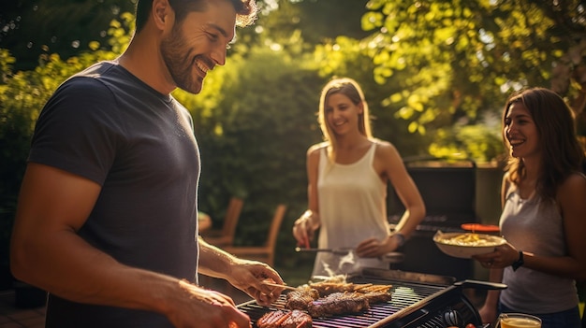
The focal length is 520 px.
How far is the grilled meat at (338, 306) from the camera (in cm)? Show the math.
Edges: (307, 307), (368, 300)
Physical size ≈ 28.0 cm
Apparent size = √((368 - 307)² + (307 - 300)²) = 61 px
Depth = focal length × physical size / apparent size = 520 × 28.0 / 61 = 238.7 cm
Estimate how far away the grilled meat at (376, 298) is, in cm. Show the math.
Edges: (364, 296), (391, 294)
Physical size ≈ 13.4 cm
Apparent size = √((391 - 364)² + (296 - 294)²) = 27 px
Depth = focal length × physical size / apparent size = 520 × 13.4 / 27 = 258.1 cm
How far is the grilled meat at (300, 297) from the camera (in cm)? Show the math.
Edges: (286, 297), (319, 297)
Physical size ≈ 16.0 cm
Apparent size = 319 - 286 = 33 px
Depth = focal length × physical size / apparent size = 520 × 16.0 / 33 = 252.1 cm
